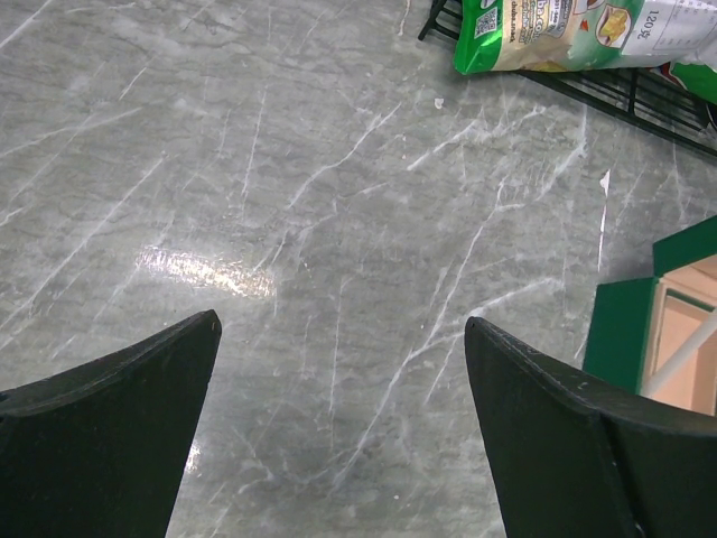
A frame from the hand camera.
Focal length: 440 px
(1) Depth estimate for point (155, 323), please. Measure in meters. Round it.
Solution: ~0.29 m
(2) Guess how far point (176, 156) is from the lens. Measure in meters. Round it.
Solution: ~0.31 m
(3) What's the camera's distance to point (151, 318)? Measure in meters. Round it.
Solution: ~0.29 m
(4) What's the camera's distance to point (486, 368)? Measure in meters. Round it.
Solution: ~0.12 m
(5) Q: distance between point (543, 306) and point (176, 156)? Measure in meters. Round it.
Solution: ~0.31 m
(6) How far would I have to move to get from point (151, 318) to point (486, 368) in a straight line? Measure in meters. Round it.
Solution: ~0.24 m
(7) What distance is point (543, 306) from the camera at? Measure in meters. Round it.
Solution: ~0.37 m
